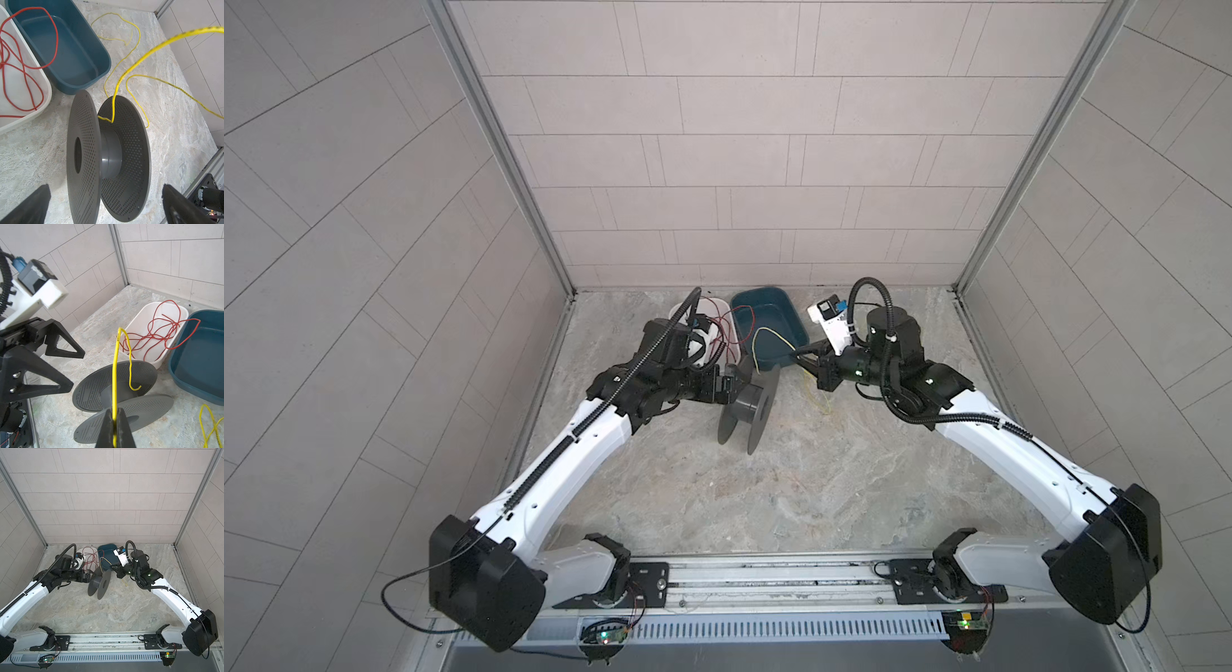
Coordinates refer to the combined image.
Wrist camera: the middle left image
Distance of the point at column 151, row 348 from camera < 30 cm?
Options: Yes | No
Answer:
No
